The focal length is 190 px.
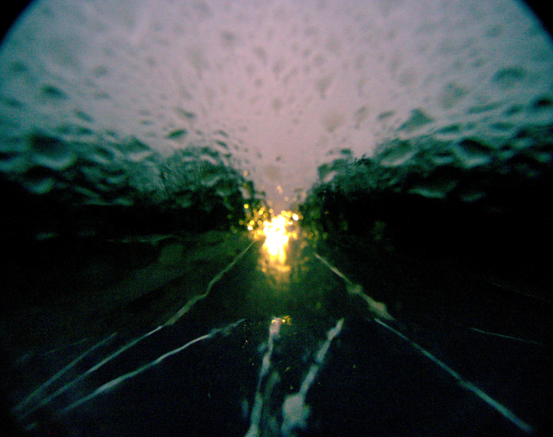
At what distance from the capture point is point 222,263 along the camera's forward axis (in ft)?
26.4

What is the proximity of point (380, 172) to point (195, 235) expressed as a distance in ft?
94.9

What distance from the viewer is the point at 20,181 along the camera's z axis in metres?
40.6

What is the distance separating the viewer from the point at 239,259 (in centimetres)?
849

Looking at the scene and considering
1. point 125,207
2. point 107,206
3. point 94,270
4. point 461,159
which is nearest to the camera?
point 94,270

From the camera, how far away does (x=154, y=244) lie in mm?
15382

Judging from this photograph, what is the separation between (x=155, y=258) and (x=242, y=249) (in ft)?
14.4

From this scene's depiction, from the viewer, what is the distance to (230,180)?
50.2 m

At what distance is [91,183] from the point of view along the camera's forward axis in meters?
32.1

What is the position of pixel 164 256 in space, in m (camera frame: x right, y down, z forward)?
(-5.75, 1.82, 9.89)

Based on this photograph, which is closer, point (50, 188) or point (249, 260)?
point (249, 260)

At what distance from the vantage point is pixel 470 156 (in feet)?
77.0

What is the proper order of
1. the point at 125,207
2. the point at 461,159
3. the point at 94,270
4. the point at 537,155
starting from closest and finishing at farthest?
the point at 94,270, the point at 537,155, the point at 461,159, the point at 125,207

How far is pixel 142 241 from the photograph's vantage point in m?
19.2

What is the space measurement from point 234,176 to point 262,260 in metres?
35.9

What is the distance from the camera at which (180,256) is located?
10.0 metres

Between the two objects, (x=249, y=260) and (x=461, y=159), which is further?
(x=461, y=159)

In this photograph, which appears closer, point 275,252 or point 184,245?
point 275,252

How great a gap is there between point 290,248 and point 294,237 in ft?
22.2

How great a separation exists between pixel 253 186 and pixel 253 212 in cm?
1421

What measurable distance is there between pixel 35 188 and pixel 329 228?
183 ft

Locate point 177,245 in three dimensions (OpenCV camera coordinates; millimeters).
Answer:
(-7794, 1914, 15131)

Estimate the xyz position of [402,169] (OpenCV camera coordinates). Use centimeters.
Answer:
(1680, -688, 2619)
